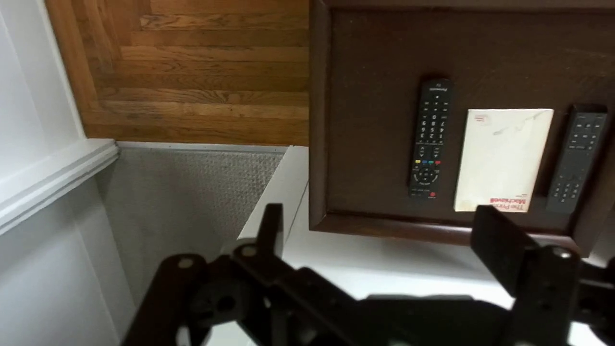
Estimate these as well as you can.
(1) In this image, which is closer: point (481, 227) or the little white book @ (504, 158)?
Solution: Point (481, 227).
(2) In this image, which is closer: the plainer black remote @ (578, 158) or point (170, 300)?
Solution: Point (170, 300).
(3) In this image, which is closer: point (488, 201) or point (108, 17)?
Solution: Point (488, 201).
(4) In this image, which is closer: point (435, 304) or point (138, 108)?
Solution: Point (435, 304).
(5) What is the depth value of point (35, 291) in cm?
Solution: Approx. 141.2 cm.
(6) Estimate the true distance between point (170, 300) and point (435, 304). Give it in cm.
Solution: Approx. 7.0 cm.
